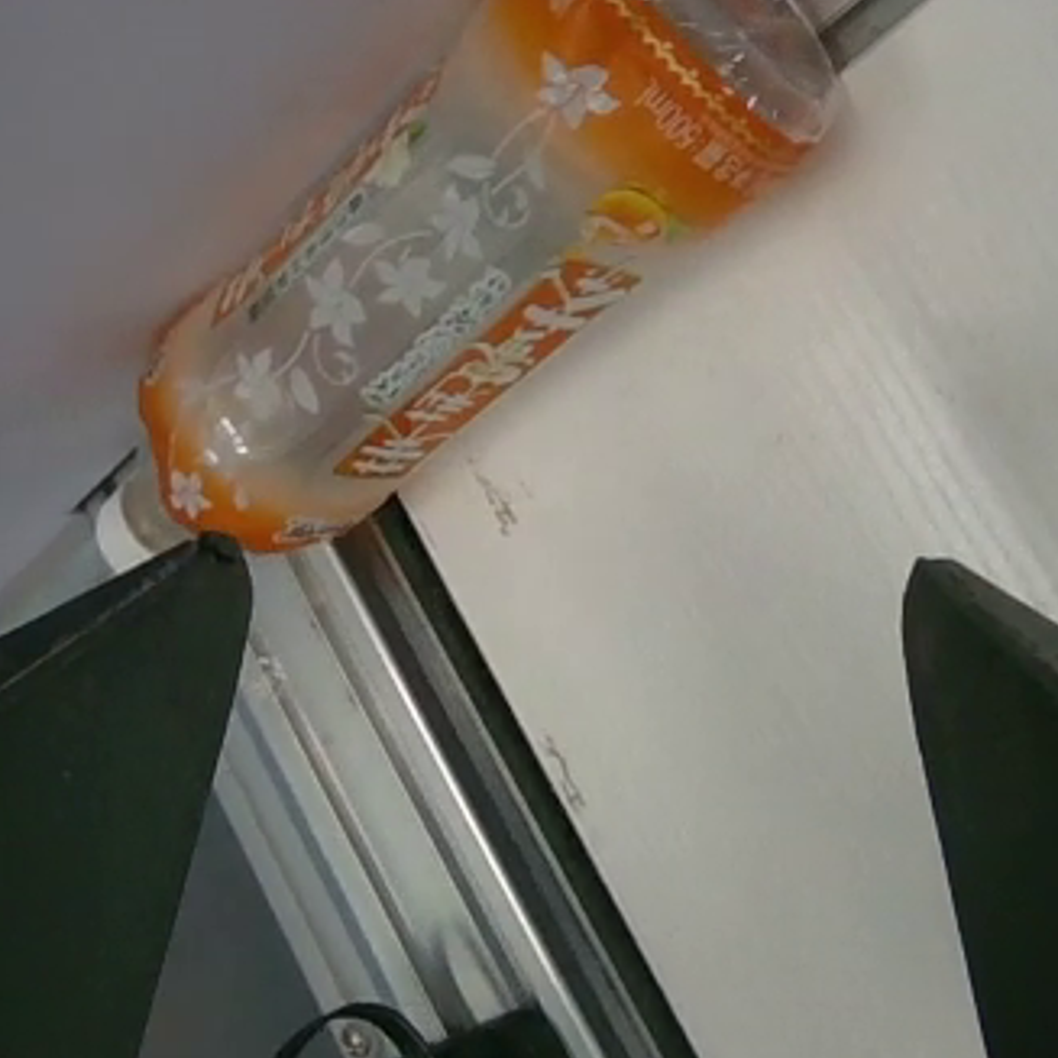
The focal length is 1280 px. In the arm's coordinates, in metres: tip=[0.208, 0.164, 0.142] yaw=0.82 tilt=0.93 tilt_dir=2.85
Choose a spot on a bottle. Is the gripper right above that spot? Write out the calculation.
Bottle: pixel (635, 82)
Spot straight below the gripper: (916, 477)
Offset right in the image ≈ -0.033 m
Offset up in the image ≈ 0.072 m
Image right, in the arm's axes = (cos(yaw), sin(yaw)) = (cos(0.82), sin(0.82)) = (0.682, 0.731)
Image up, in the arm's axes = (-sin(yaw), cos(yaw)) = (-0.731, 0.682)
Move = offset right × image right + offset up × image up = -0.033 × (0.682, 0.731) + 0.072 × (-0.731, 0.682) = (-0.075, 0.025) m
Target = tip + move = (0.208, 0.164) + (-0.075, 0.025) = (0.133, 0.189) m
Distance to move = √((-0.075)² + 0.025²) = 0.079 m
Lined up (within 0.02 m)? 0.079 ≥ 0.02, so no
